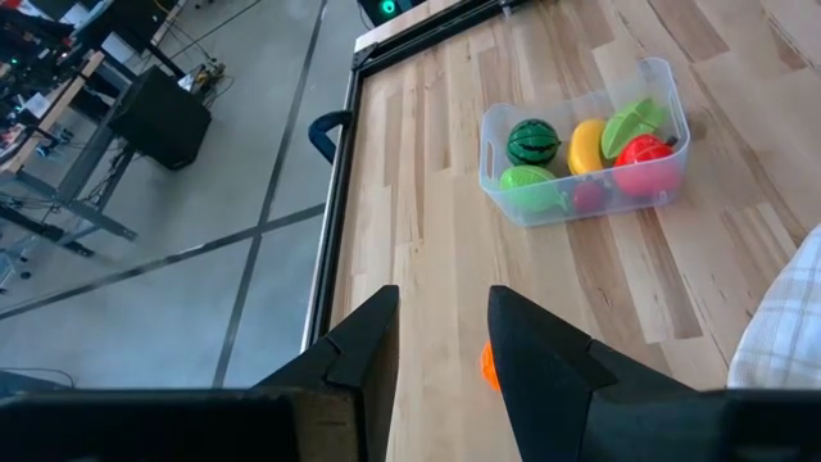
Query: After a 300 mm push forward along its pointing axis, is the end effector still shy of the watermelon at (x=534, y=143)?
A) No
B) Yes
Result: B)
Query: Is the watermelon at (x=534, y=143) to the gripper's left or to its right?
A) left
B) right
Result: B)
